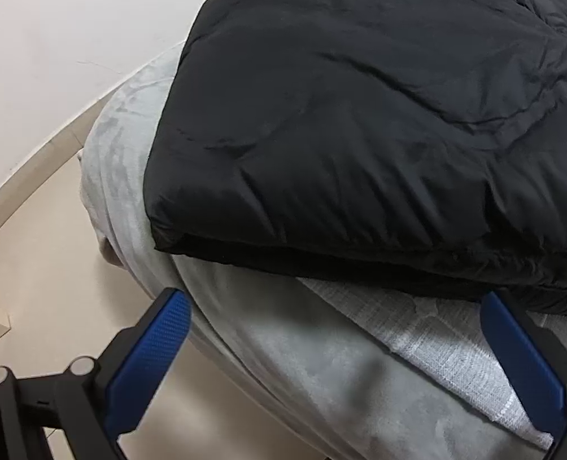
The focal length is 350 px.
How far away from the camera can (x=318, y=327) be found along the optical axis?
0.475 feet

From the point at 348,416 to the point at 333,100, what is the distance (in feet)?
0.400

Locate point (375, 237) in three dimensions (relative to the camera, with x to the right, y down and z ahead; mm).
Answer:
(26, 2, 96)

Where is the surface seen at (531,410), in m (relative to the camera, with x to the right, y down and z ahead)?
(0.060, 0.048, 0.063)

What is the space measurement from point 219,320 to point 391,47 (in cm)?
13.6

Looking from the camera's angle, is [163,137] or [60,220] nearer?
[163,137]

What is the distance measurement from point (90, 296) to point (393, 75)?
0.656 m

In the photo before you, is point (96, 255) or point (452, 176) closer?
point (452, 176)

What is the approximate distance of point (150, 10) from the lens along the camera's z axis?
26.85 inches

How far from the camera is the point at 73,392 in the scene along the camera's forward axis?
0.061 m

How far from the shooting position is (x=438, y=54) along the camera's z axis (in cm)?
10.1

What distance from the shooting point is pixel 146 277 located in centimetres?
18.6

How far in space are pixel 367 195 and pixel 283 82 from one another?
0.169 ft

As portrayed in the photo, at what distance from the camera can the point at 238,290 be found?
156 millimetres

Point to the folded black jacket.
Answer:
(421, 109)

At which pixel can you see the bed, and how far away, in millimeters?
(404,363), 131 millimeters

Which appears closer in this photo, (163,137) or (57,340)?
(163,137)

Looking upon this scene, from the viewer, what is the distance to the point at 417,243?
0.303 ft

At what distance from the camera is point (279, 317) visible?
149mm
